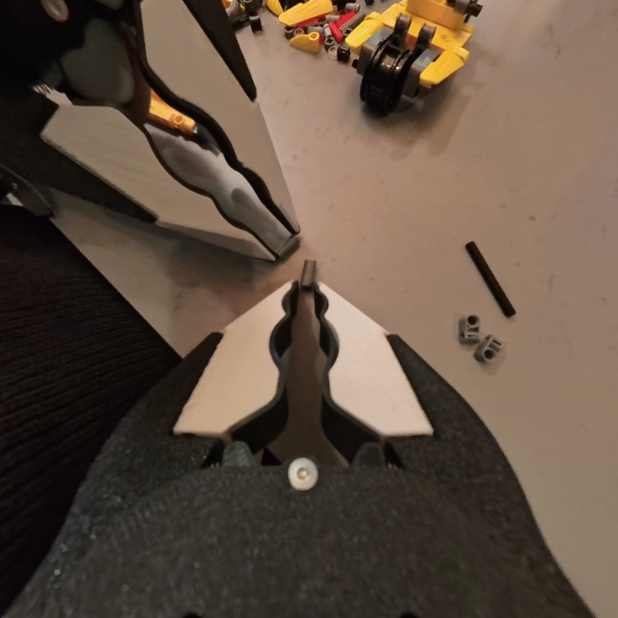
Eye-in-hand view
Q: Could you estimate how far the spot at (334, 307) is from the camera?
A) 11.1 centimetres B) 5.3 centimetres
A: A
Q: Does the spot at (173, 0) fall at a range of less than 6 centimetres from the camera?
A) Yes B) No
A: B
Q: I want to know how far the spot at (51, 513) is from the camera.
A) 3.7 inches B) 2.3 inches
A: A
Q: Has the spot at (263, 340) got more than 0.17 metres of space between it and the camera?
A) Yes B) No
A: B
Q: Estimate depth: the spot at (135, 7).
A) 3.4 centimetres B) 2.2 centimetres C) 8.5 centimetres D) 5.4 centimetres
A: C
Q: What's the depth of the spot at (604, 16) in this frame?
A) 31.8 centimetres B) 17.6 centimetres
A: B
